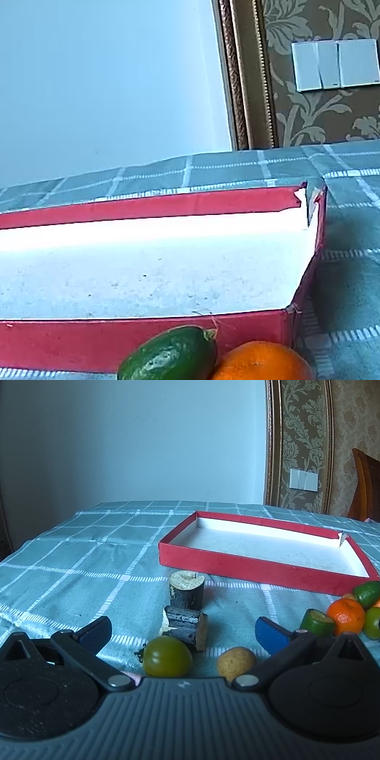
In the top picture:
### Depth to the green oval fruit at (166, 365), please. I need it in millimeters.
195 millimeters

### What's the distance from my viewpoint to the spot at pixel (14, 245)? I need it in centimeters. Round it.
47 centimeters

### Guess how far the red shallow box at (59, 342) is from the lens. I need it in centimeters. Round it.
26 centimeters

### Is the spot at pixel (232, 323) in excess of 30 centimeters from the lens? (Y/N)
N

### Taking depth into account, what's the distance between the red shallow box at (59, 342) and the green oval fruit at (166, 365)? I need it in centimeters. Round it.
9 centimeters

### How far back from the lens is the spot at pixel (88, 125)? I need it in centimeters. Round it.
98 centimeters

